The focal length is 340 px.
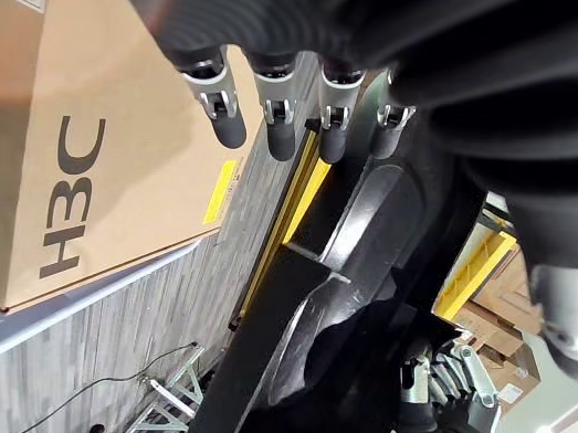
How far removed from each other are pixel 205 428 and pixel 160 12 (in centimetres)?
18.7

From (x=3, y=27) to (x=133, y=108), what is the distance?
0.090 meters

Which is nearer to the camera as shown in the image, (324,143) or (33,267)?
(324,143)

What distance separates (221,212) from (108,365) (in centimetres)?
136.3

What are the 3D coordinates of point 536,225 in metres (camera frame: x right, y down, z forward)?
(0.047, 0.002, 0.062)

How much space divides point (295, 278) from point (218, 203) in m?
0.392

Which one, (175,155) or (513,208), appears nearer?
(513,208)

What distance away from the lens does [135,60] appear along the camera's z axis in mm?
289

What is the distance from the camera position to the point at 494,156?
2.38 inches

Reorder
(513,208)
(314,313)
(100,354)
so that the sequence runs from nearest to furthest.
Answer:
(513,208) < (314,313) < (100,354)

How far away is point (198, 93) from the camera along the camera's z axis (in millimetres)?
113

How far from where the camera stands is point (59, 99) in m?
0.261

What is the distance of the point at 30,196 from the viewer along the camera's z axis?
0.282m

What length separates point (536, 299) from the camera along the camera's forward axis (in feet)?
0.254

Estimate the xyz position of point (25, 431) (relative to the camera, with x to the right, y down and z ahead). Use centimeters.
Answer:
(-97.0, 79.6, 127.9)

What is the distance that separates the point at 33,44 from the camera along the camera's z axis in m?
0.250

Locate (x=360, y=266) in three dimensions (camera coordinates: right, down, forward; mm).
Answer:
(47, 33, 217)

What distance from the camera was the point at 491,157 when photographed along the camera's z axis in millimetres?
62

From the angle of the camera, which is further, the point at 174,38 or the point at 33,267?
the point at 33,267

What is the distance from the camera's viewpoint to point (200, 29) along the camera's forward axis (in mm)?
75

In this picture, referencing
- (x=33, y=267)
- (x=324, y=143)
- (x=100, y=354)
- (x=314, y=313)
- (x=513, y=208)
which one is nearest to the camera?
(x=513, y=208)

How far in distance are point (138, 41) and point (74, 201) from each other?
141 millimetres

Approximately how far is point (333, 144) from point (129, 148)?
0.807ft
